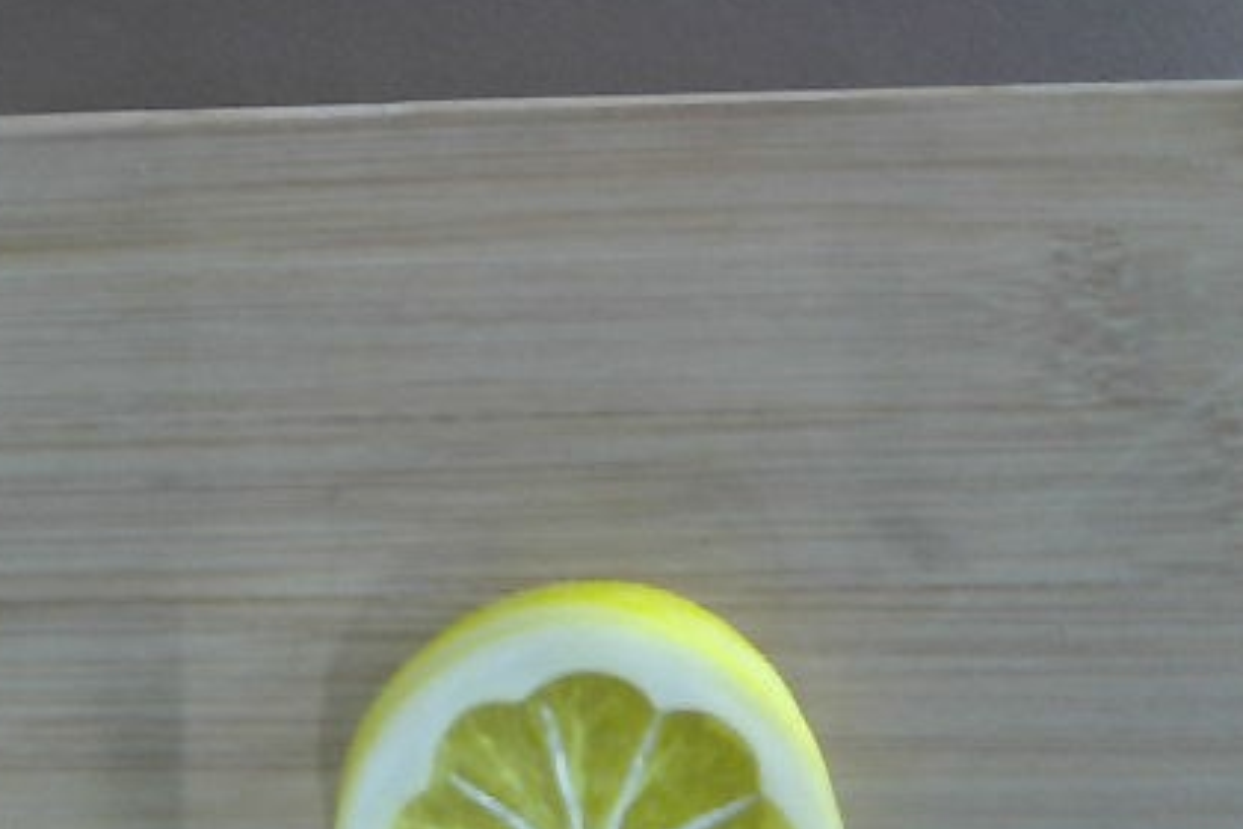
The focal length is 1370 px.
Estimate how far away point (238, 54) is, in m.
0.208
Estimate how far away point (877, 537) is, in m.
0.178
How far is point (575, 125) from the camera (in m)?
0.185
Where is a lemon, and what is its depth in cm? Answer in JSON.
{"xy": [584, 777], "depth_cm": 16.1}
